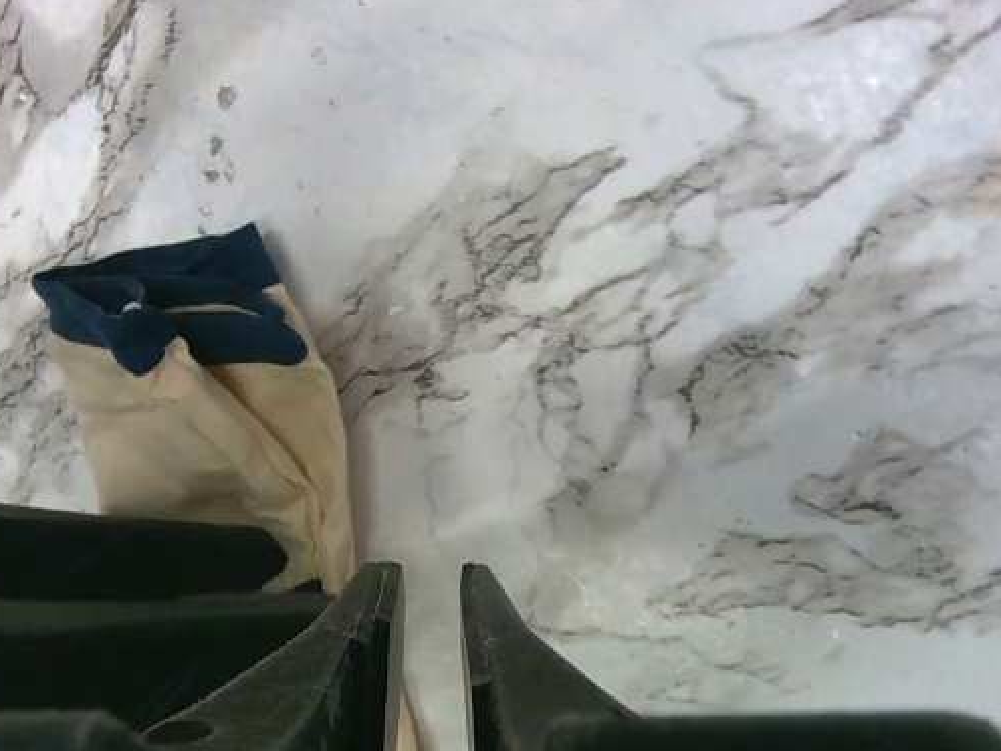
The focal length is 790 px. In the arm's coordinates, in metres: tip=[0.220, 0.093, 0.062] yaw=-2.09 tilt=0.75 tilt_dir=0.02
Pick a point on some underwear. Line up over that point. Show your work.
Underwear: pixel (204, 426)
Where the gripper would land: (527, 515)
Gap right in the picture ≈ -0.066 m
Gap up in the picture ≈ 0.023 m
Picture right, in the arm's axes = (cos(yaw), sin(yaw)) = (cos(-2.09), sin(-2.09)) = (-0.496, -0.868)
Picture up, in the arm's axes = (-sin(yaw), cos(yaw)) = (0.868, -0.496)
Move = gap right · picture right + gap up · picture up = -0.066 · (-0.496, -0.868) + 0.023 · (0.868, -0.496) = (0.053, 0.046) m
Goal = tip + move = (0.220, 0.093) + (0.053, 0.046) = (0.273, 0.139) m
Length of the move = √(0.053² + 0.046²) = 0.070 m
Already lined up (within 0.02 m)? 0.070 ≥ 0.02, so no
